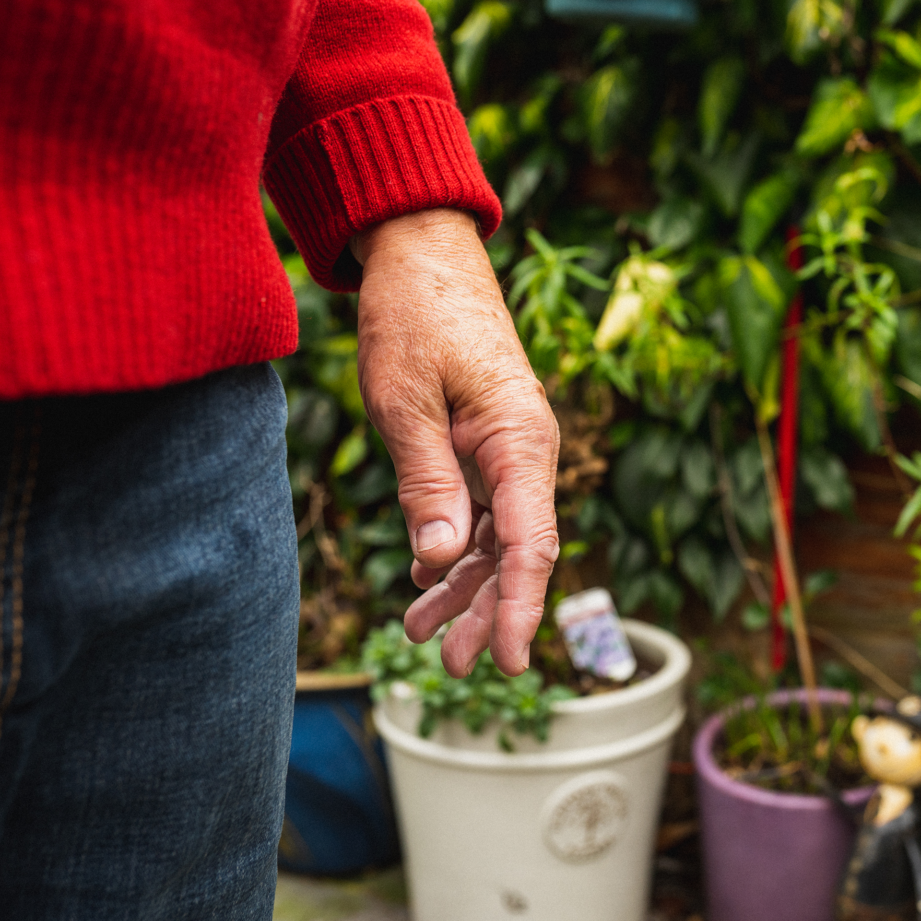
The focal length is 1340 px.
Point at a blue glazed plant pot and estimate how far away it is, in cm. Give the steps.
Pixel: (335, 783)
Edges: (332, 676), (339, 875)
Apparent span = √((339 − 332)² + (875 − 676)²) = 199 px
True span ≈ 19.0 cm
Depth = focal length × true span / apparent span = 1340 × 19.0 / 199 = 127.9 cm
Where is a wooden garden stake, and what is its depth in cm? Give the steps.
Pixel: (788, 575)
Edges: (755, 415), (819, 733)
Apparent span = √((819 − 755)² + (733 − 415)²) = 324 px
True span ≈ 28.0 cm
Depth = focal length × true span / apparent span = 1340 × 28.0 / 324 = 115.8 cm
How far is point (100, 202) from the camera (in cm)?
49.0
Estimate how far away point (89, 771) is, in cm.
50.5
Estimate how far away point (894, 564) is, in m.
1.23
